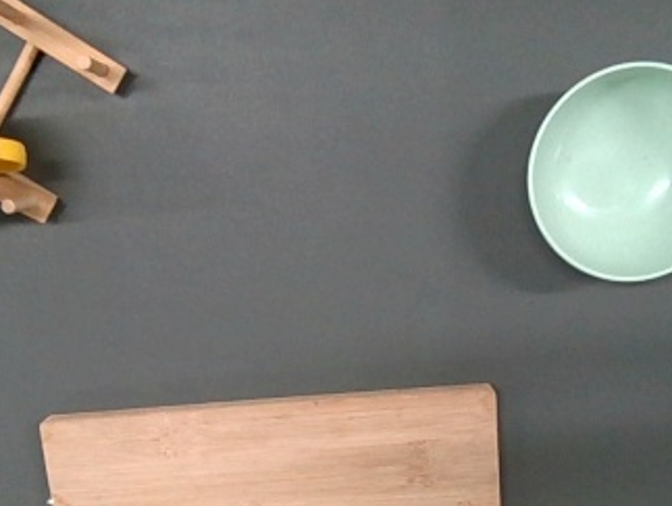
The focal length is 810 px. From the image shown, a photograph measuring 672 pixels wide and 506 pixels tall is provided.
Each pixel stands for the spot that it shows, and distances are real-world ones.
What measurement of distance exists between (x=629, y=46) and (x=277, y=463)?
0.375 metres

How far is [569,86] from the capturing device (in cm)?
55.9

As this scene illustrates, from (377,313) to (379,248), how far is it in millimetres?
46

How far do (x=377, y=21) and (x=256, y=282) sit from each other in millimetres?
194

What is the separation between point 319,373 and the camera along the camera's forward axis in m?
0.581

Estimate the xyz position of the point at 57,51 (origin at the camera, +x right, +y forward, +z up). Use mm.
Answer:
(-179, 530, 128)

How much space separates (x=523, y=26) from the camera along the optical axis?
1.822ft

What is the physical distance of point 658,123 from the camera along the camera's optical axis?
54.3 cm

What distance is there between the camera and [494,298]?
57.5 cm

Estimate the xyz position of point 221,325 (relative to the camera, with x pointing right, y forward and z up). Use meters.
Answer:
(-0.082, 0.577, -0.053)

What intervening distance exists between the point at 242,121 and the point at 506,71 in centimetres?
18.1

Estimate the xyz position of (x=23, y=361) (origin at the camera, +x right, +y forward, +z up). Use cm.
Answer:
(-22.8, 58.0, -7.9)

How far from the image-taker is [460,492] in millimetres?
577

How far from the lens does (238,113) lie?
561 millimetres

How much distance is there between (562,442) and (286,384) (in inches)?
8.23

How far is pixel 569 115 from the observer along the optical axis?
53.7 cm

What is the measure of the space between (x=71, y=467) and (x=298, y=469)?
16.7 centimetres

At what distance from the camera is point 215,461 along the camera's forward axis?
0.575 meters
